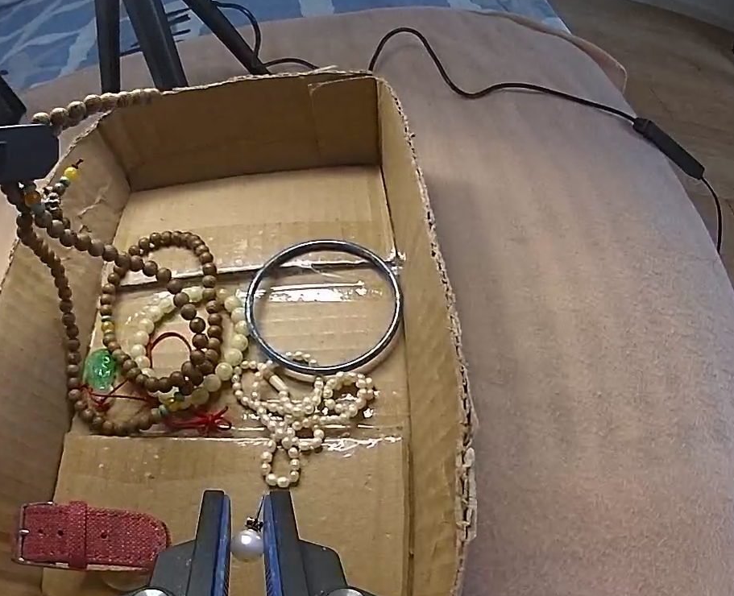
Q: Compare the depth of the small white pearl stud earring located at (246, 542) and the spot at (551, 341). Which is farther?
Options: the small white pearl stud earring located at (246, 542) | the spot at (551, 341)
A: the spot at (551, 341)
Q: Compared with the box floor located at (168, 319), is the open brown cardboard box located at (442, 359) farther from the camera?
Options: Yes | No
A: No
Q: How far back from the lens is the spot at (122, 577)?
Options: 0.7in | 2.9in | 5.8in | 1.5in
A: 5.8in
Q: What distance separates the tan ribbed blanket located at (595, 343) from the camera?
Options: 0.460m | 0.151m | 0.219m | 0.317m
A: 0.219m
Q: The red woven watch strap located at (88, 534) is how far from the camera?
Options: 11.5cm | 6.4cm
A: 11.5cm
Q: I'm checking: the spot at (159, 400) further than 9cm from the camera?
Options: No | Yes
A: Yes
